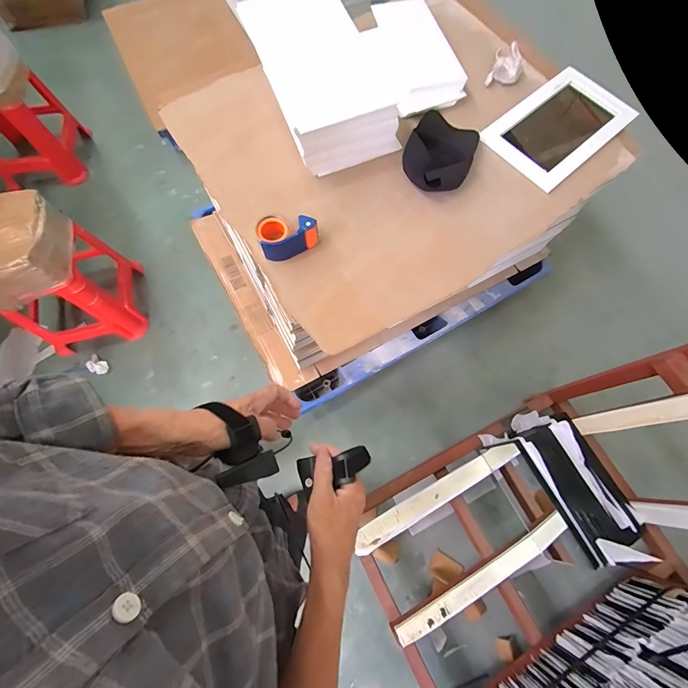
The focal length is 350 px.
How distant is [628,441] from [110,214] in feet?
9.317

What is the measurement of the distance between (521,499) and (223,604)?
56.51 inches

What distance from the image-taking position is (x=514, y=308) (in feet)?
5.686

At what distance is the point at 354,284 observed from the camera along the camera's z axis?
0.850 metres

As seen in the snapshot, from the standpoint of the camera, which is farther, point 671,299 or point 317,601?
point 671,299

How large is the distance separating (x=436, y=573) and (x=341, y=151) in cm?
143.5

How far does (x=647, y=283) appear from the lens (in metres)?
1.372

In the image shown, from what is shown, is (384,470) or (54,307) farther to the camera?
(54,307)

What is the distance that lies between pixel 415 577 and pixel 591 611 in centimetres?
54.2

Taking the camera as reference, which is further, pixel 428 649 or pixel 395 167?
pixel 428 649

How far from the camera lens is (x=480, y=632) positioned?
1.236m

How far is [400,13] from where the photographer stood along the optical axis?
1.082m

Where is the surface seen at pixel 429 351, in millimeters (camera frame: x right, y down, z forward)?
(358, 31, 1464)

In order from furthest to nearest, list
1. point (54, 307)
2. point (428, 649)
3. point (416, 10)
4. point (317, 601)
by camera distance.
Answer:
point (54, 307)
point (428, 649)
point (416, 10)
point (317, 601)

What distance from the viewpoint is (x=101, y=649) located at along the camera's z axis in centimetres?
17.8

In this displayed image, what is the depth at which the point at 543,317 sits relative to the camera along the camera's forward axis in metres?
1.650

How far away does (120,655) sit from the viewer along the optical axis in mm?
184

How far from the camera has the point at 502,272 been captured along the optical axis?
1512 millimetres

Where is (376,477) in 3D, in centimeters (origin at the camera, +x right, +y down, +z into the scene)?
(12.4, 50.4, 131.8)

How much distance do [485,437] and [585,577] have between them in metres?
0.651

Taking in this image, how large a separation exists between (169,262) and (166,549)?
1570 millimetres

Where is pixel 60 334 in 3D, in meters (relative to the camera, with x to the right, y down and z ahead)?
(-1.096, -0.037, 1.353)

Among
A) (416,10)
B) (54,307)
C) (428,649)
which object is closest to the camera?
(416,10)
